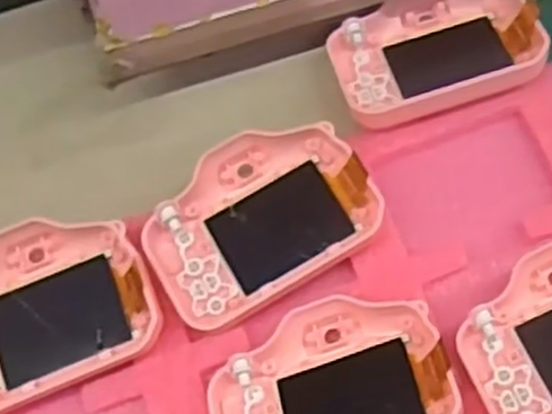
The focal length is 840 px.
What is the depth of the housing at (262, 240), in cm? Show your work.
Opposite edges: (156, 275), (359, 157)
Actual size: about 8.9 cm
Size in pixels = sqrt((359 - 156)^2 + (275 - 157)^2) = 235 px
Depth = focal length * actual size / size in pixels = 840 * 8.9 / 235 = 31.8 cm
